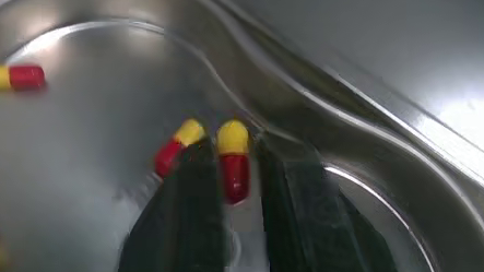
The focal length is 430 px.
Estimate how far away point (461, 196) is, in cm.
11.7
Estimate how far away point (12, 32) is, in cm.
14.5
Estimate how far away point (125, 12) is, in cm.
16.0
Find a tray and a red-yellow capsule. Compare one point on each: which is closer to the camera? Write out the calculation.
Tray: pixel (139, 54), depth ~ 15.8 cm
Red-yellow capsule: pixel (234, 137), depth ~ 11.1 cm
Comparison: 11.1 < 15.8
Closer to the camera: red-yellow capsule
